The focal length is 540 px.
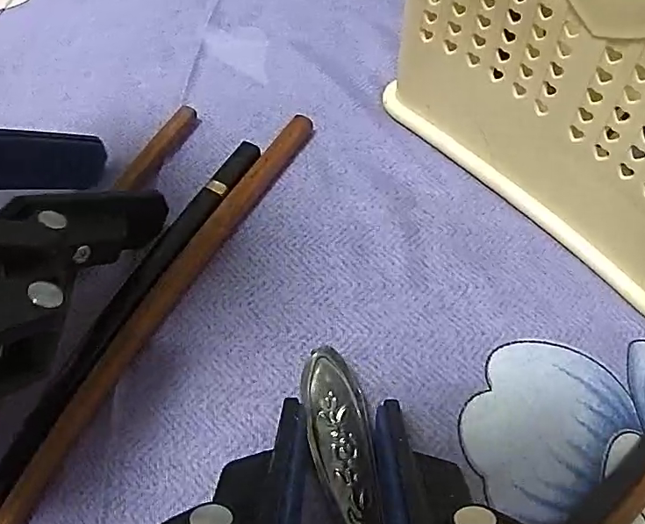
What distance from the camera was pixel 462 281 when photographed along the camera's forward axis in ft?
0.504

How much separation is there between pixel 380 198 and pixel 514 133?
4.7 centimetres

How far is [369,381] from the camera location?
0.136 meters

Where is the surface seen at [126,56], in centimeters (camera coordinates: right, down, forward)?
(-8.4, -8.8, 20.9)

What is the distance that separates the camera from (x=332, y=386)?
0.129m

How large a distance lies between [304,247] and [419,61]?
7.4 centimetres

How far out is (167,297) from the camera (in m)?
0.143

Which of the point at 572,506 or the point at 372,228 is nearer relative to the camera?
the point at 572,506

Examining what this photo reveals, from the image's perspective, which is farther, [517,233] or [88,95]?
[88,95]

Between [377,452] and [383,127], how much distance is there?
12.1 centimetres

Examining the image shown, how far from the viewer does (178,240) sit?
152 millimetres

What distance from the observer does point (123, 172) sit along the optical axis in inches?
6.71

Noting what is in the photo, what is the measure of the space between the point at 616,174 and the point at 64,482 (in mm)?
168

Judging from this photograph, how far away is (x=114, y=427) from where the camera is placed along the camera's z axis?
12.5cm

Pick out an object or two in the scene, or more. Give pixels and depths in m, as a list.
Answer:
- metal spoon handle (339,440): 0.119 m

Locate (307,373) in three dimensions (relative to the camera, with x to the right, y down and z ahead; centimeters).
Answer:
(-0.4, 2.7, 13.2)

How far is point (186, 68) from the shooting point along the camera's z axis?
0.671ft

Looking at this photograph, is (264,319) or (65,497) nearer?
(65,497)
